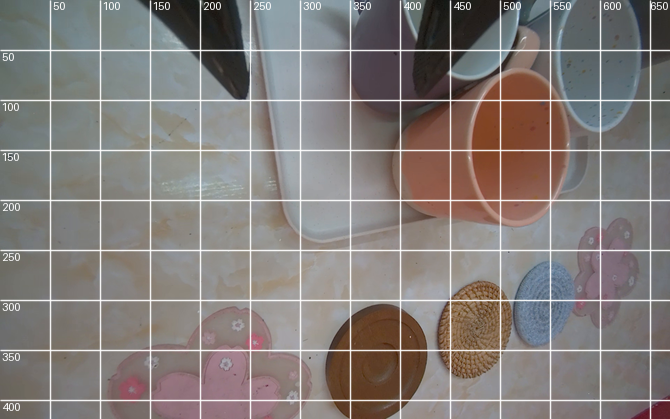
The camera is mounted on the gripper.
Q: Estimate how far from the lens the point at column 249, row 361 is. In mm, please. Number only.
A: 203
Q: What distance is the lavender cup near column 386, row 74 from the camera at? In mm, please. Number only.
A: 160
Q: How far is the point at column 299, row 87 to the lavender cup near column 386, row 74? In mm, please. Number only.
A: 72
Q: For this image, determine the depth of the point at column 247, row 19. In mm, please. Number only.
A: 177
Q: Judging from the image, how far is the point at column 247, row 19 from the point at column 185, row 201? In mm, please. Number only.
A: 137
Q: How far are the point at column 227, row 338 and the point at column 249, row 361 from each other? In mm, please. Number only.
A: 28
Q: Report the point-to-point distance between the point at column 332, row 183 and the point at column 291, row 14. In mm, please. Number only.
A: 127
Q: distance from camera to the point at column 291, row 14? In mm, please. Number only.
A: 185
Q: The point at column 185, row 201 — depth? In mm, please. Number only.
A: 178
